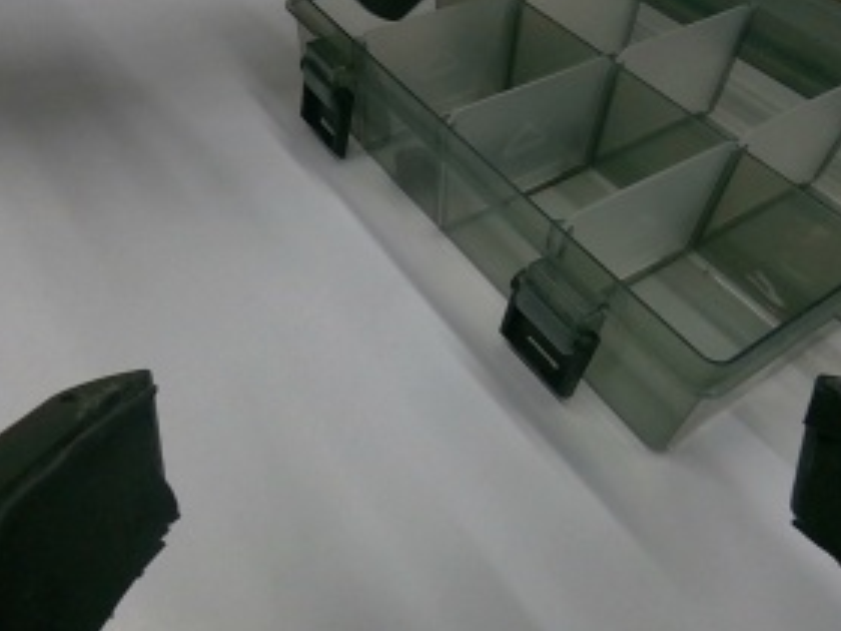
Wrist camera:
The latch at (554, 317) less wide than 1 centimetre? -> Nope.
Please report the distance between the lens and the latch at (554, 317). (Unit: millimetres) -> 157 millimetres.
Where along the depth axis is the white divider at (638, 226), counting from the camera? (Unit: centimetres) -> 17.9 centimetres.
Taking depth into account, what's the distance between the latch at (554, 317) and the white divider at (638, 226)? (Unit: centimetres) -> 4.4 centimetres.
